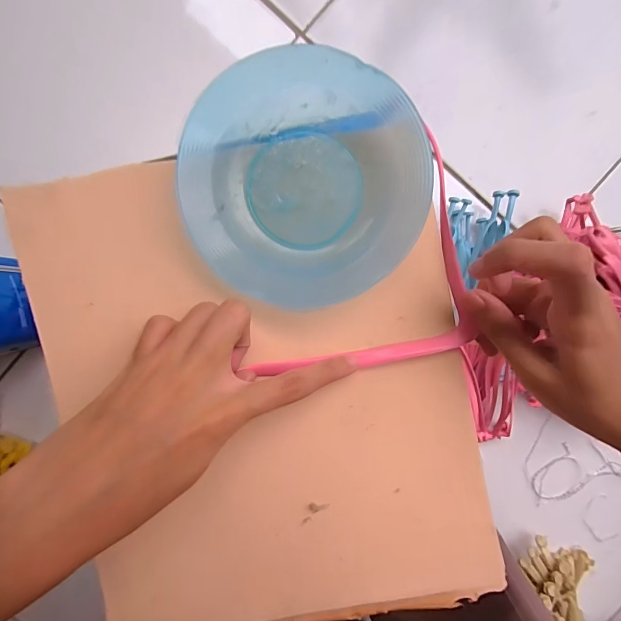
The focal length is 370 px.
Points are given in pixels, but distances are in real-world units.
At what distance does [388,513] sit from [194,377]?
142mm

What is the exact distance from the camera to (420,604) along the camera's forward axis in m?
0.216

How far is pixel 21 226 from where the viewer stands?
212mm

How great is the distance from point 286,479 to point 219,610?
86 millimetres

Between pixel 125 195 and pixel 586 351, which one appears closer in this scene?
pixel 586 351

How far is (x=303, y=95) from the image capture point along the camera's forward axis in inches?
7.92

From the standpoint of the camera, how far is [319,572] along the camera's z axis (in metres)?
0.220

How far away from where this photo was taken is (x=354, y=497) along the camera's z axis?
0.720 feet

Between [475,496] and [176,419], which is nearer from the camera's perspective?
[176,419]

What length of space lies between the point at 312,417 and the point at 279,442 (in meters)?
0.025

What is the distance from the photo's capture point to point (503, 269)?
159mm

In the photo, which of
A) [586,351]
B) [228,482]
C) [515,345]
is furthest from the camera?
[228,482]

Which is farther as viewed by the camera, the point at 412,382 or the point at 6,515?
the point at 412,382

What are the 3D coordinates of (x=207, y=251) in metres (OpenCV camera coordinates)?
(-0.055, -0.031, 0.193)

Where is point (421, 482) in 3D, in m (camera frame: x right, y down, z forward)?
(0.066, 0.102, 0.218)

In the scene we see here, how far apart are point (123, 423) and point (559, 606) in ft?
1.768

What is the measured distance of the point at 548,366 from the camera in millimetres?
180

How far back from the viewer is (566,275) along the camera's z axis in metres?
0.147

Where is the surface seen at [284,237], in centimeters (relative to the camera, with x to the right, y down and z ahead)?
(-1.5, -4.2, 21.0)

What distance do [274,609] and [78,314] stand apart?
8.24 inches

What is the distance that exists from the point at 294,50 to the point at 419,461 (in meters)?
0.237

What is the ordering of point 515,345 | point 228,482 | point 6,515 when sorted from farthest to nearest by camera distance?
1. point 228,482
2. point 515,345
3. point 6,515

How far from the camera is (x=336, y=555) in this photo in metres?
0.220
